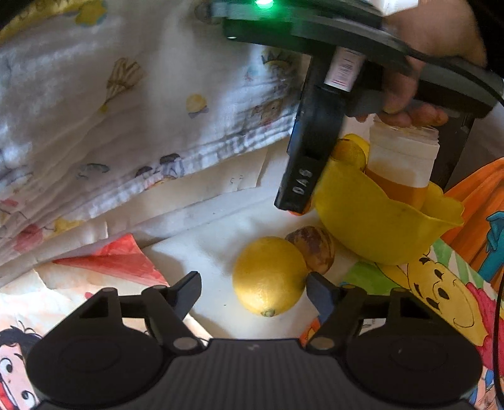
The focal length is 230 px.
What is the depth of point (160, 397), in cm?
3.7
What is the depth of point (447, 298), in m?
0.225
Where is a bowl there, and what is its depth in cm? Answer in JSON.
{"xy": [362, 177], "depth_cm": 18.2}
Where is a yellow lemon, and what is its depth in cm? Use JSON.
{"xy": [269, 276], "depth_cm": 14.9}
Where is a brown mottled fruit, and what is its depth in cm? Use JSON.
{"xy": [313, 249], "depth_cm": 18.9}
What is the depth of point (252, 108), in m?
0.167
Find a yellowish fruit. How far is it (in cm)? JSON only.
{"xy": [348, 153], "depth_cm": 23.6}
